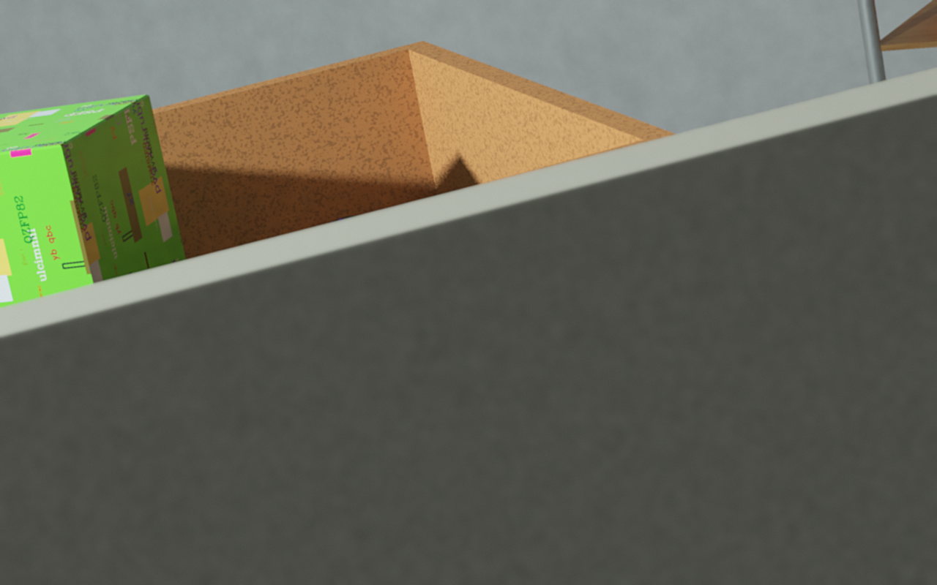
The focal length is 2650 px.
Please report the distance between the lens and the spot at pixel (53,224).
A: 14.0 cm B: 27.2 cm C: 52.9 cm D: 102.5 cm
D
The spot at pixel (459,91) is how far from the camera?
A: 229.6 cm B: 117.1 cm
B
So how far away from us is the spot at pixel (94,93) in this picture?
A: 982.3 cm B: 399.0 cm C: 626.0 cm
B
